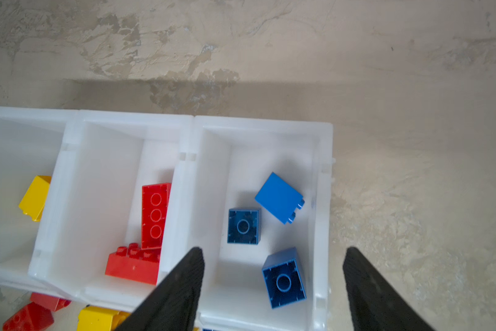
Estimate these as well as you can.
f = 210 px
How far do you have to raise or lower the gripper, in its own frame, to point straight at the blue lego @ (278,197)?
For the arm to point straight at the blue lego @ (278,197), its up/down shift in the gripper frame is 4.8 centimetres down.
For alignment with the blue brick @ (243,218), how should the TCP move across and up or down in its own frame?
To center the blue brick @ (243,218) on the tool axis, the gripper moves 3.4 centimetres to the left and 7.6 centimetres down.
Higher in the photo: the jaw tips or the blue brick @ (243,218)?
In the photo, the blue brick @ (243,218) appears higher than the jaw tips.
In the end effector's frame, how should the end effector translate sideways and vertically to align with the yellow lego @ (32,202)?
Move the gripper 28.7 centimetres to the left and 7.8 centimetres down.
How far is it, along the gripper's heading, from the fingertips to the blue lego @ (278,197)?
Still 10.1 centimetres.
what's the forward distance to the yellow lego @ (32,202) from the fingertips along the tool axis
12.5 centimetres in the pointing direction.
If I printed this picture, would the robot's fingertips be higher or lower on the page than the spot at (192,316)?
In the picture, the robot's fingertips appear higher than the spot at (192,316).
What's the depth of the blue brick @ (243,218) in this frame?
Somewhere near 22.1 centimetres.
